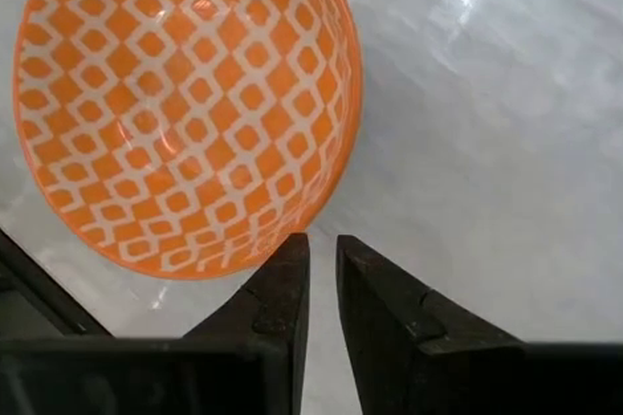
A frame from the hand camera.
- distance camera to the orange lattice bowl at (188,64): 18 cm
- sideways offset of the orange lattice bowl from fingertips: left by 5 cm
- EE-frame vertical error the orange lattice bowl: up by 4 cm
